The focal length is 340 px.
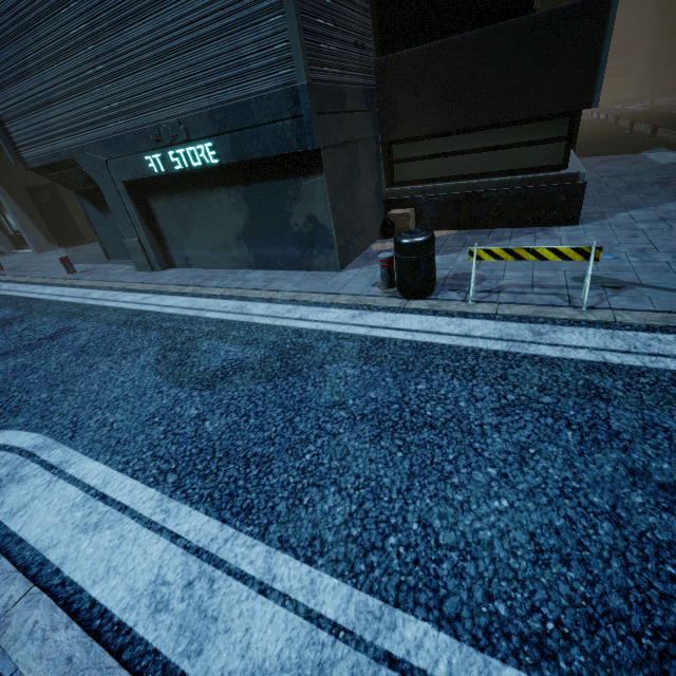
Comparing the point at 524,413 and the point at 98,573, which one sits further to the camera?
the point at 524,413

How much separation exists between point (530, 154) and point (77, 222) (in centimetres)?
1838

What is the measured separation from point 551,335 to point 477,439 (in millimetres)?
1897

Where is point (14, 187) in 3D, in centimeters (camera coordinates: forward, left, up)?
(1366, 1308, 608)

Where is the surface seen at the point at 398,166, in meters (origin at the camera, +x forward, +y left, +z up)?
(8.22, -1.48, 4.17)

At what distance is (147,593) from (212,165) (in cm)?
657

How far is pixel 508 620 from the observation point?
1789 millimetres

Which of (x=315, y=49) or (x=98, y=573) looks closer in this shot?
(x=98, y=573)

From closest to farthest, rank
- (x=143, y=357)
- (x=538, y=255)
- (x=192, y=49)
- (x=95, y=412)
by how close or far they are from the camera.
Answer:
(x=95, y=412) < (x=538, y=255) < (x=143, y=357) < (x=192, y=49)

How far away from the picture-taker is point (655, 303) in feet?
13.1

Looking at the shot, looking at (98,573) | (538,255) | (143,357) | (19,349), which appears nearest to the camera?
(98,573)

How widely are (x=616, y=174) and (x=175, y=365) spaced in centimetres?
1306

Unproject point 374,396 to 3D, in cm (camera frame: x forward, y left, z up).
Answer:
(346, -37, -60)

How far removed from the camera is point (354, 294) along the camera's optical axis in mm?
5641

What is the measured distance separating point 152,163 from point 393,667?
8.50 m

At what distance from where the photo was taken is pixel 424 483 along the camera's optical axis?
2.54 metres

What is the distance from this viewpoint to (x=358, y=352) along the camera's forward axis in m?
4.20

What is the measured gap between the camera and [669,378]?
3.05 meters

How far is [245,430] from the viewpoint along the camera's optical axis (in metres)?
3.33

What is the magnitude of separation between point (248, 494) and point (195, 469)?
637 millimetres

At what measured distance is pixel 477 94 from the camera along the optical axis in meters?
6.47

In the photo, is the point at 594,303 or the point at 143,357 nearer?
the point at 594,303

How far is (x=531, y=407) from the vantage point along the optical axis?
3.01m
